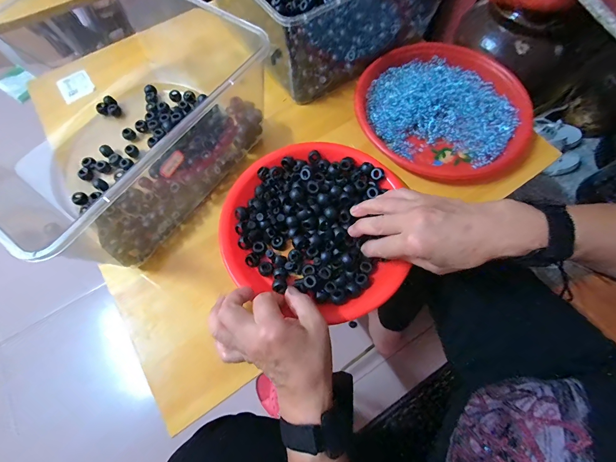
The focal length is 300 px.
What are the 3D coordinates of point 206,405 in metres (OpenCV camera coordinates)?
(-0.122, 0.208, 0.362)

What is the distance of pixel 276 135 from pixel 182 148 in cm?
13.6

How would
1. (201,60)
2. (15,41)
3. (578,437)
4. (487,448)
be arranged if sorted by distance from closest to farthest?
(578,437)
(487,448)
(201,60)
(15,41)

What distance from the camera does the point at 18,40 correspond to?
1.108 metres

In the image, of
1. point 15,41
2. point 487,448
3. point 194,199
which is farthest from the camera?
point 15,41

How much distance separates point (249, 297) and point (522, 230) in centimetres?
26.2

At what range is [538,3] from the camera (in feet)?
2.357

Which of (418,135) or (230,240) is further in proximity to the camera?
(418,135)

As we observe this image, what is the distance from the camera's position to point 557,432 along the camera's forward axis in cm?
20.7

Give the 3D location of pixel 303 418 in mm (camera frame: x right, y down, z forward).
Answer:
(-4, 162, 261)

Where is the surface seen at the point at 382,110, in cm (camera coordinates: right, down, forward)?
(10.9, -17.6, 44.1)

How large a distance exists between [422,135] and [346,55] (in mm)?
168

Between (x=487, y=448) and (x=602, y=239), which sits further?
(x=602, y=239)

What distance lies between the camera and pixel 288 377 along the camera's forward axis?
0.267 m

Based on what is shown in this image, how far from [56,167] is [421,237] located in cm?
50.4

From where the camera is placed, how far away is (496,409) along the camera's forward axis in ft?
0.864

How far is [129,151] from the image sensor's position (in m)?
0.428

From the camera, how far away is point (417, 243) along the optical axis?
274mm

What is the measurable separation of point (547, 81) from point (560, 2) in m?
0.270

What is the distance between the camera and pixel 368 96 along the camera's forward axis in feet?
1.500

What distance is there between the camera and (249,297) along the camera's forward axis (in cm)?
31.9

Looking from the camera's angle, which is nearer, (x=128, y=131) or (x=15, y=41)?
(x=128, y=131)

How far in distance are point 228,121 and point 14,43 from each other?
50.95 inches
